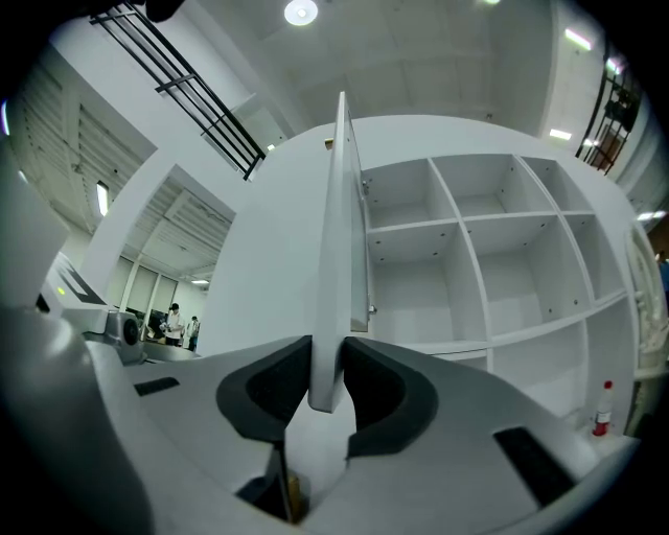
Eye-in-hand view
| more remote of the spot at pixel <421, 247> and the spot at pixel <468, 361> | spot at pixel <421, 247> |
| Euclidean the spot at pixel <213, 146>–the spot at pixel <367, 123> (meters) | 1.788 |
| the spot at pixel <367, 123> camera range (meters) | 1.285 |
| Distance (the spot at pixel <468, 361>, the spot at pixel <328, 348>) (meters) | 0.467 |
